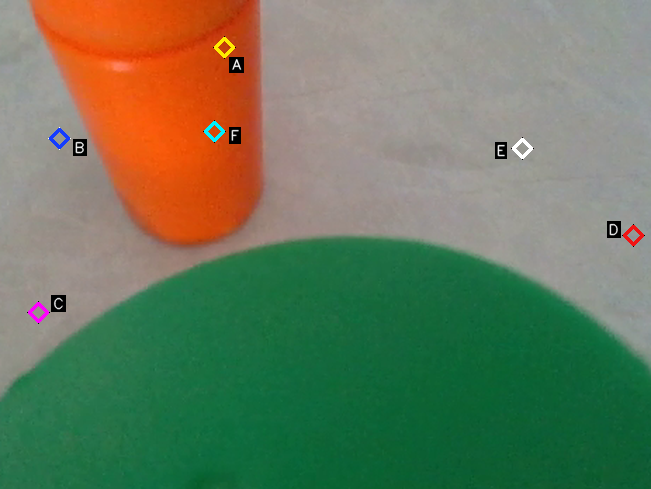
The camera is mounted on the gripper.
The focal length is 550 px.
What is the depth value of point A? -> The camera sees point A at a depth of 0.118 meters.
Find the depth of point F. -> The camera sees point F at a depth of 0.138 meters.
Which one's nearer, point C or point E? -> Of point C and point E, nearest the camera position is point C.
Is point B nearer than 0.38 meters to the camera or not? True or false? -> true
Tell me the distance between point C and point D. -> The distance from point C to point D is 0.207 meters.
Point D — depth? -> Point D lies at roughly 0.206 meters from the camera.
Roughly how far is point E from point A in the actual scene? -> In the real scene, point E and point A are separated by 0.141 meters, point to point.
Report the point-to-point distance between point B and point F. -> The straight-line distance between point B and point F is 0.100 meters.
